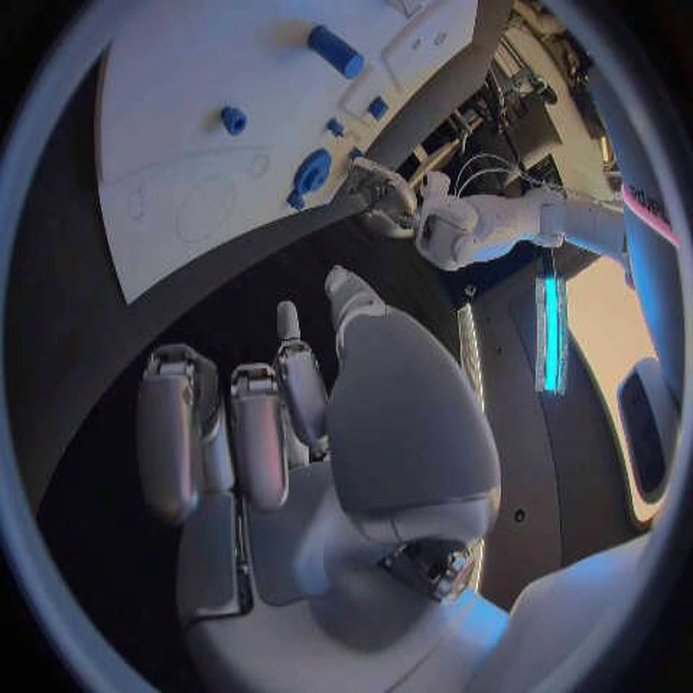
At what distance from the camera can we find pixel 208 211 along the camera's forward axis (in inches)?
5.54

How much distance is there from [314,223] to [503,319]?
98.71 inches

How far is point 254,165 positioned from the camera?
0.478 ft

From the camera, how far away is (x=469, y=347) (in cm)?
213.8

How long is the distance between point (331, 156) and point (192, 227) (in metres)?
0.213

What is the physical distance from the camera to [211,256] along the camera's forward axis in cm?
21.2

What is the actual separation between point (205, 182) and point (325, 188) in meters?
0.252

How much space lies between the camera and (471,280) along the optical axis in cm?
235.4

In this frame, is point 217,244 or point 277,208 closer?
point 217,244

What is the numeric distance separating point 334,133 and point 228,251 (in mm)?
191

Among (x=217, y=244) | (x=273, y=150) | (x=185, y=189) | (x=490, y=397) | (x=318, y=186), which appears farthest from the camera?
(x=490, y=397)

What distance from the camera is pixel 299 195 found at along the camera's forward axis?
0.243 m

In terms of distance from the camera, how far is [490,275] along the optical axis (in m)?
2.238

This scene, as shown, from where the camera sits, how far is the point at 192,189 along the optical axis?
108 millimetres

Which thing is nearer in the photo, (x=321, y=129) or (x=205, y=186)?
(x=205, y=186)

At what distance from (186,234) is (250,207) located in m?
0.083

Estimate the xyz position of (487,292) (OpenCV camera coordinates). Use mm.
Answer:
(2101, -630, 2302)

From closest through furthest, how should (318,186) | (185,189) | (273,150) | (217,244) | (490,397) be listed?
(185,189)
(273,150)
(217,244)
(318,186)
(490,397)

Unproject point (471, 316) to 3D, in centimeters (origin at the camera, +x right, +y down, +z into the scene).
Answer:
(180.4, -33.3, 234.0)

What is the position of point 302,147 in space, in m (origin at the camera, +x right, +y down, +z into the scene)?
(-0.045, -0.184, 0.177)

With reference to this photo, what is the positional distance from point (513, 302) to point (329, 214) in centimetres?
258.2

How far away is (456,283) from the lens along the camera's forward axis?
242.7cm

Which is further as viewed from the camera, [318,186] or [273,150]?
[318,186]
